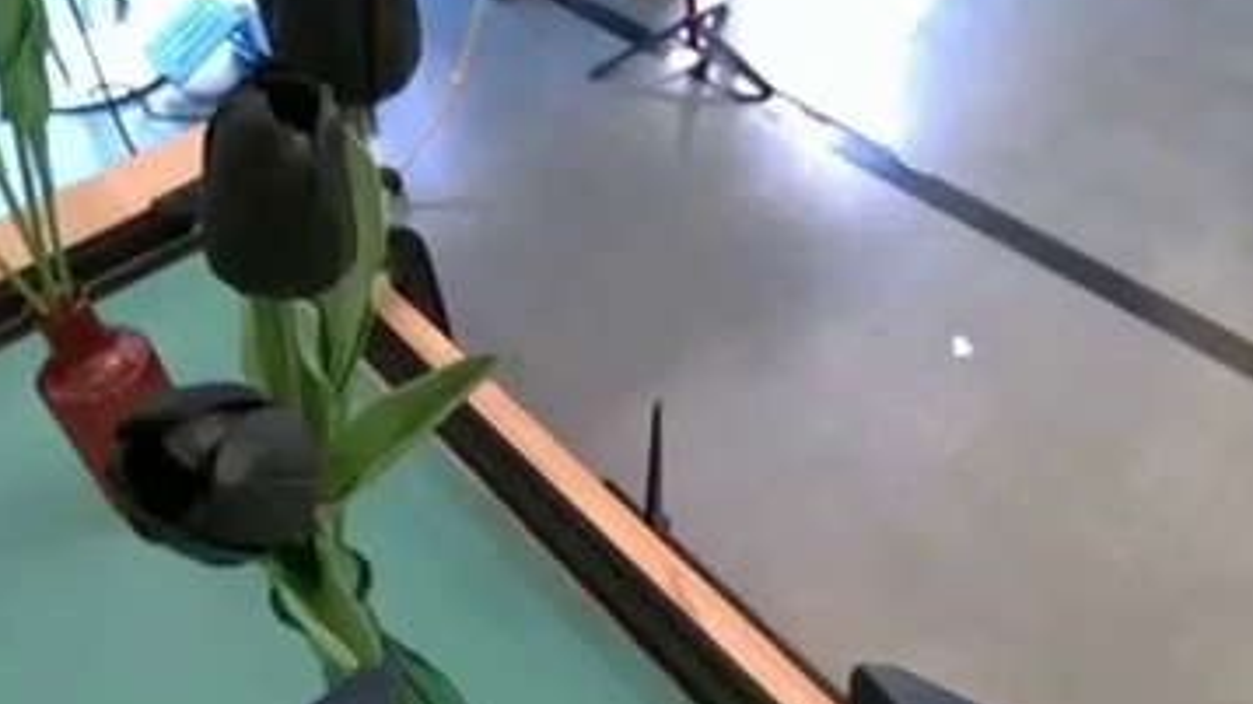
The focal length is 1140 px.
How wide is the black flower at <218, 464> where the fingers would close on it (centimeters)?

3.7

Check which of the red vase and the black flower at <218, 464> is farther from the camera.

red vase

